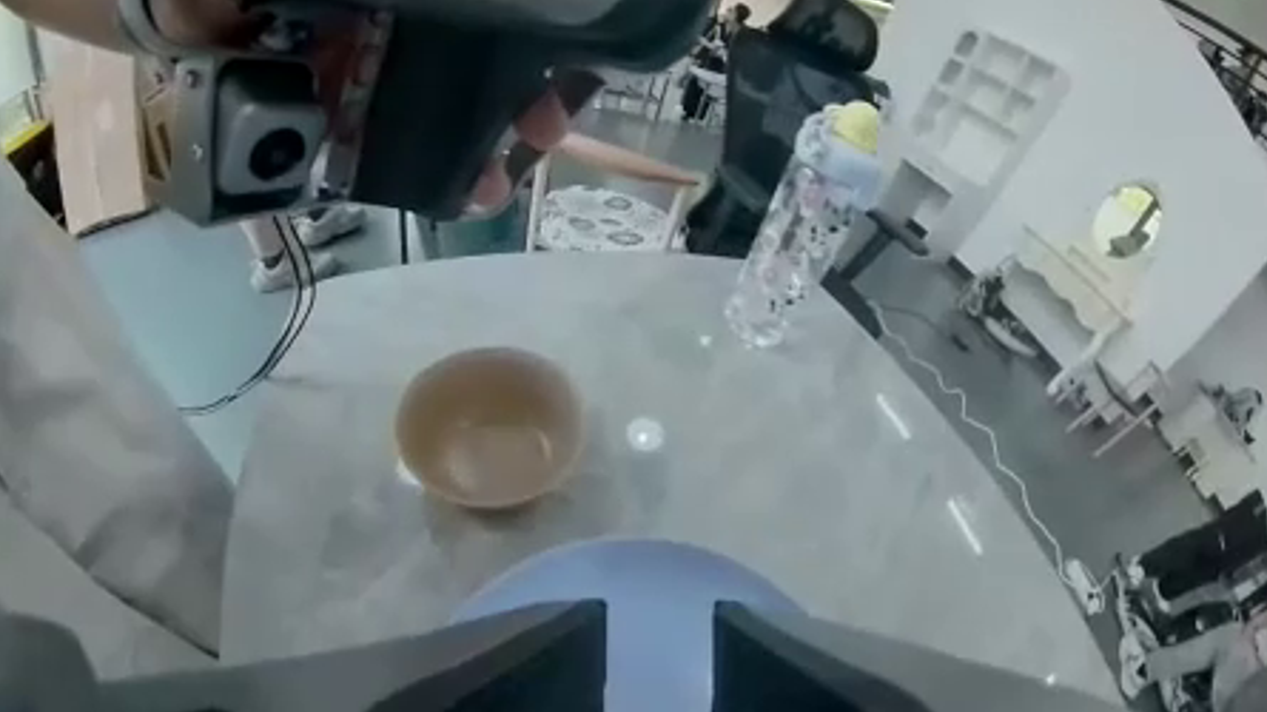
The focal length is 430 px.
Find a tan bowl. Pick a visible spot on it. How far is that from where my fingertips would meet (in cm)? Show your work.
Where the fingertips would meet: pixel (641, 593), depth ≈ 10.7 cm
Tan bowl: pixel (493, 425), depth ≈ 28.6 cm
Forward = object depth - fingertip depth = 28.6 - 10.7 = 17.9 cm
Right of the fingertips ≈ -11.4 cm
Down from the fingertips ≈ -2.9 cm
Distance = sqrt(forward^2 + right^2 + down^2) = sqrt(17.9^2 + (-11.4)^2 + (-2.9)^2) = 21.4 cm
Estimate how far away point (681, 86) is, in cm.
365.4
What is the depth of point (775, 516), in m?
0.315
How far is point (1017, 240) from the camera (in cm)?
255.2
